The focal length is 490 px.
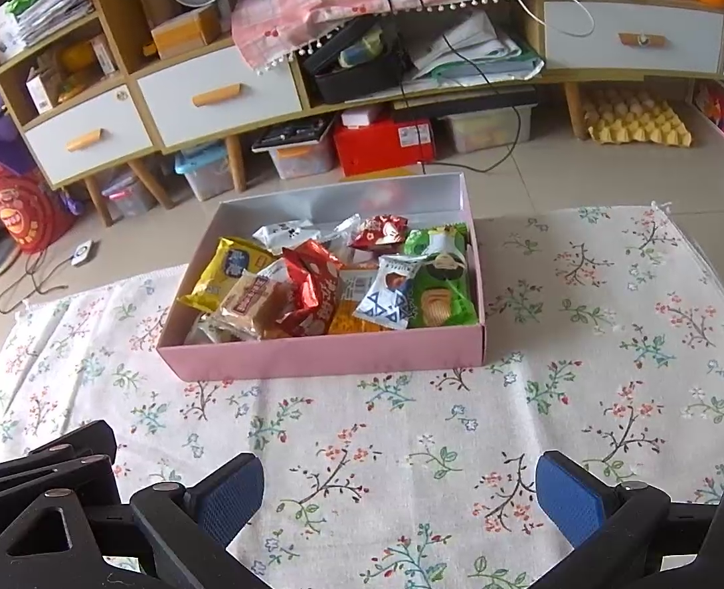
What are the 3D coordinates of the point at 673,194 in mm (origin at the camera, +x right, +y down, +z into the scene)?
(675, -236, 922)

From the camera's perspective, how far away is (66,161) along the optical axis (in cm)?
113.0

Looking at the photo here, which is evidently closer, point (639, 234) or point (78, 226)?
point (639, 234)

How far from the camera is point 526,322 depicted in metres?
0.367

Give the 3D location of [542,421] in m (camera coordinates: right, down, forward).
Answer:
(0.119, 0.083, 0.305)

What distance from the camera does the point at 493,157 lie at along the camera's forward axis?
1.116 meters

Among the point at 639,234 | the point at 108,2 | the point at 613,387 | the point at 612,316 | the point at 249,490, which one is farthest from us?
the point at 108,2

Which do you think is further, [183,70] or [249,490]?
[183,70]

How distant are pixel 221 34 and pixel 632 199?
0.973 m

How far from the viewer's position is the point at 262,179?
1.265m

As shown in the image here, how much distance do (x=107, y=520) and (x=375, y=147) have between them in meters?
1.123

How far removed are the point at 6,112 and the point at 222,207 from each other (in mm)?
1101

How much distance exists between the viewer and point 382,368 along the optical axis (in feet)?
1.177

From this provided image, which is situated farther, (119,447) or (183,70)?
(183,70)

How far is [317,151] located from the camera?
1165mm

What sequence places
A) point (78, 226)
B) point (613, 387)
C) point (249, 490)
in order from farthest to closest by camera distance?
point (78, 226), point (613, 387), point (249, 490)

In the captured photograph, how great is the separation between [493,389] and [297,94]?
906 mm

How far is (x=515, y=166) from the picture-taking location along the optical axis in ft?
3.536

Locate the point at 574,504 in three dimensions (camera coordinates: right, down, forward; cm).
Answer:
(4.8, 4.8, 9.8)

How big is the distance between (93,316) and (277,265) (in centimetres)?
25.0

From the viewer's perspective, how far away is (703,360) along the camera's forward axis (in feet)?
0.994

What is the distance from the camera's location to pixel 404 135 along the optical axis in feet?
3.624

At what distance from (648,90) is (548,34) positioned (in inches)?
20.29
